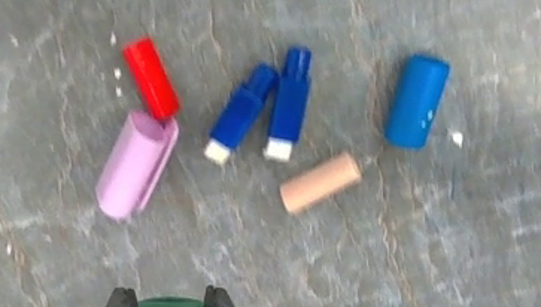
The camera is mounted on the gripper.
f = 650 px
Please verify whether the lens is less than 38 cm from the point at (99, 143). (Y/N)
Answer: Y.
How much distance separates the camera from the point at (394, 73) (centimetres)?
Answer: It's about 24.7 cm away.
What's the distance from my viewpoint to the point at (486, 195) (centimetres)?
Answer: The depth is 25.8 cm.
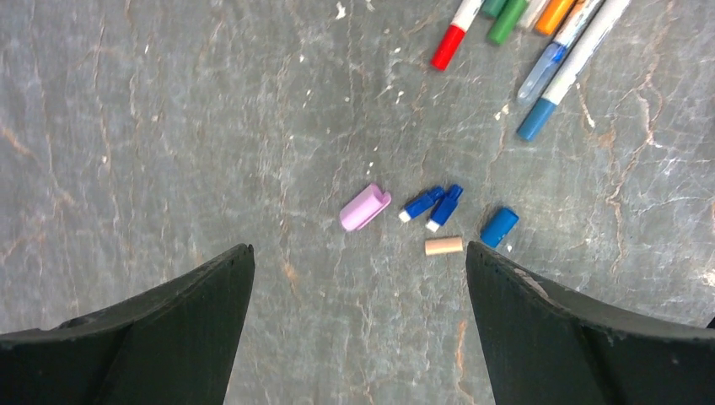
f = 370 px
Please verify whether the lens is less than 60 cm from the point at (554, 67). (Y/N)
Answer: Y.
How much distance separates the camera from the point at (658, 251) (centimetres)?
Answer: It's about 27.3 cm away.
What's the distance from my viewpoint to the point at (388, 151) (centimetres)?
Answer: The depth is 29.7 cm.
